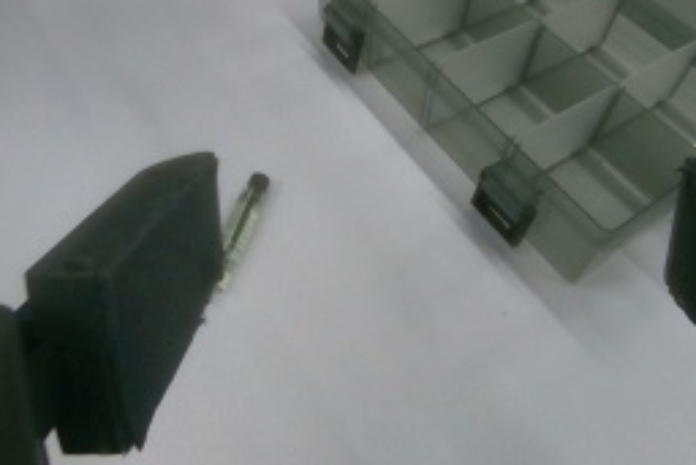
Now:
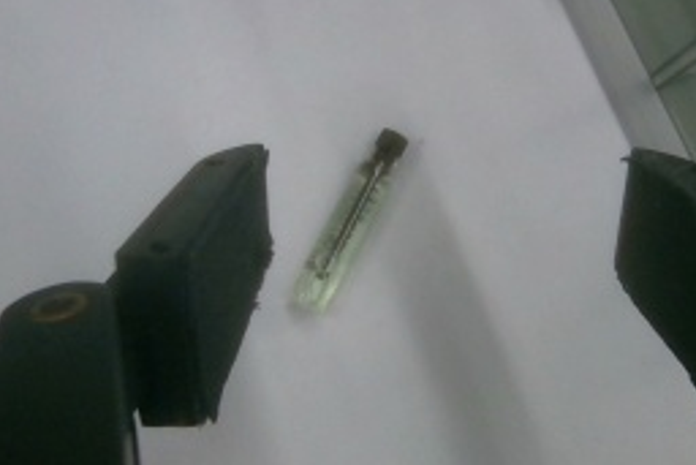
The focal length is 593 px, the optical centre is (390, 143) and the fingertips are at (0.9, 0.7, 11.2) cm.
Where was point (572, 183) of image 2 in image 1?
[385, 192]
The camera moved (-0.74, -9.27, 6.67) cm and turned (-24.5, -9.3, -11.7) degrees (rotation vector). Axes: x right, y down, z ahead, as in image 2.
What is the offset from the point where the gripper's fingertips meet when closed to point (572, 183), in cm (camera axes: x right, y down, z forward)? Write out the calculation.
Match in image 1: (385, 192)
Lens distortion: small
Without the rotation = (385, 192) rotated by (24.5, 9.3, 11.7) degrees = (502, -62)
Shift in y = -62 − 183 = -245 px
Pixels from centre = -62 − 143 = -205 px
Depth = (focal length × move down − pixels from centre × move ahead) ÷ shift = (593 × (-9.27) − (-205) × 6.67) ÷ (-245) = (-5497.11 − (-1367.35)) ÷ (-245) = -4129.76 ÷ (-245) = 16.9 cm
Right of the camera = (x − centre x) × depth ÷ focal length = (572 − 390) × 16.9 ÷ 593 = 5.2 cm
Down from the camera = (y − centre y) × depth ÷ focal length = (183 − 143) × 16.9 ÷ 593 = 1.1 cm
From the fingertips = (right, down, depth) − fingertips = (5.2, 1.1, 16.9) − (0.9, 0.7, 11.2) = (4.3, 0.4, 5.7) cm
Would closing now pinch that exact spot? no
